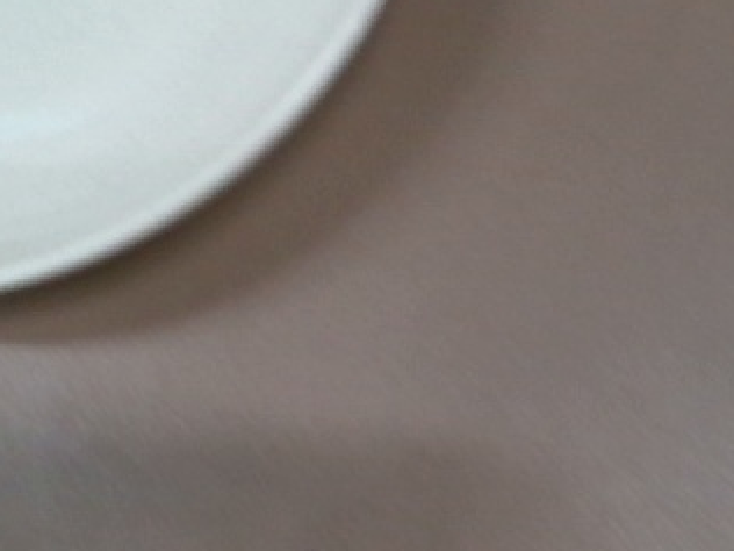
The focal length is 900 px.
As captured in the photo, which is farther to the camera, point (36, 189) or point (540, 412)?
point (36, 189)

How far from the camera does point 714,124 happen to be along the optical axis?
0.18 m

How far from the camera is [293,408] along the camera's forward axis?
176 mm

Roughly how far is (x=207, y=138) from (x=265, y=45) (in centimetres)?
2.3

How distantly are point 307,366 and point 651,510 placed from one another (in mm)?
71

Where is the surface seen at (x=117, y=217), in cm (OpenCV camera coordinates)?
(-5.1, -1.2, 18.5)

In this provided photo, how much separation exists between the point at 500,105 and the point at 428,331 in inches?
1.94

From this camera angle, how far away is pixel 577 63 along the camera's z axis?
0.19 m

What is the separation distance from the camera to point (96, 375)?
18.4 cm

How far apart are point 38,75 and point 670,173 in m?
0.14

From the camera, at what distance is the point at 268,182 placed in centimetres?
19.0

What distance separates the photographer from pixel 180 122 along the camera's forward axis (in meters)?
0.19

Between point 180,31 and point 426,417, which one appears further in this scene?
point 180,31

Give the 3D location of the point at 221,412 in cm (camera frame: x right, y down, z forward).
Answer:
(-2.9, 2.7, 17.8)

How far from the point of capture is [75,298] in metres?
0.19

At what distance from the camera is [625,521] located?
0.16 meters

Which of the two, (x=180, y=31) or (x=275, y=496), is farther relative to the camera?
(x=180, y=31)

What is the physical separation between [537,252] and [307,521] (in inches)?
2.72

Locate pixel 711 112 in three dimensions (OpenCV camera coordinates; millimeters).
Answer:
(69, -32, 180)

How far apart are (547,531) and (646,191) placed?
69mm

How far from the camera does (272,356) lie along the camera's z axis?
7.07 inches
